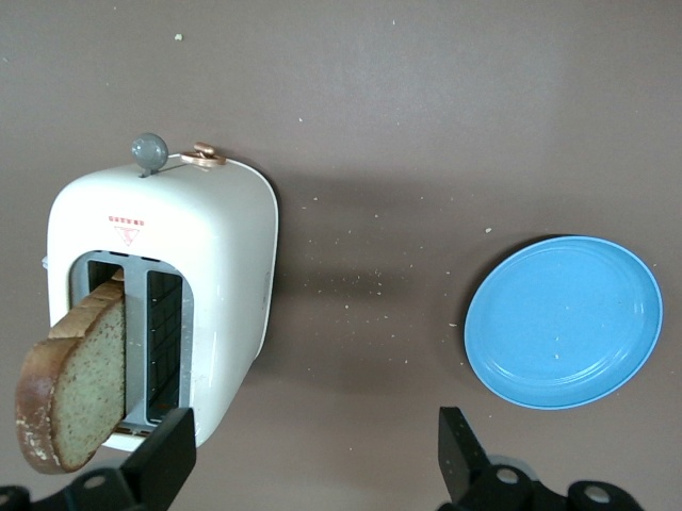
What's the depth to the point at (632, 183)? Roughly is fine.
approx. 16in
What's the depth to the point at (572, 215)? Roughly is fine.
approx. 16in
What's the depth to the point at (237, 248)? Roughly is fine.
approx. 12in
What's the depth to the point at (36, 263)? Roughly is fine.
approx. 18in
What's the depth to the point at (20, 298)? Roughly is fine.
approx. 19in
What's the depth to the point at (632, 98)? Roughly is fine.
approx. 15in
